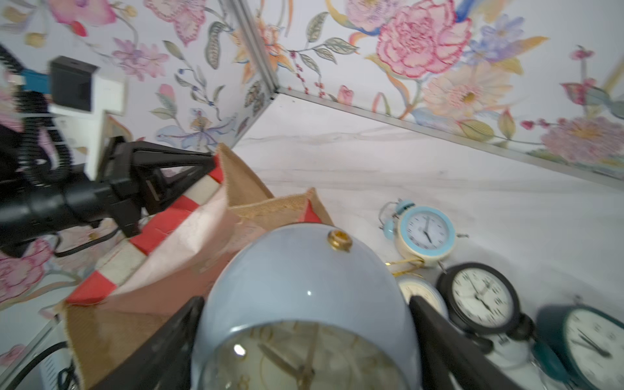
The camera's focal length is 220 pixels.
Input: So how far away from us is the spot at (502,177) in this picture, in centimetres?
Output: 39.2 cm
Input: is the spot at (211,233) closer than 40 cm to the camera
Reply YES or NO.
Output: YES
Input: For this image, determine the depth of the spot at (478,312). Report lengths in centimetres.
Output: 28.7 cm
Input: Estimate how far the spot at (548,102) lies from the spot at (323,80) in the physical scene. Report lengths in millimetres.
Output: 445 mm
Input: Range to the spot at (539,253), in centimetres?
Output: 32.8 cm
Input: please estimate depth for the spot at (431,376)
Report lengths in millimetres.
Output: 77 mm
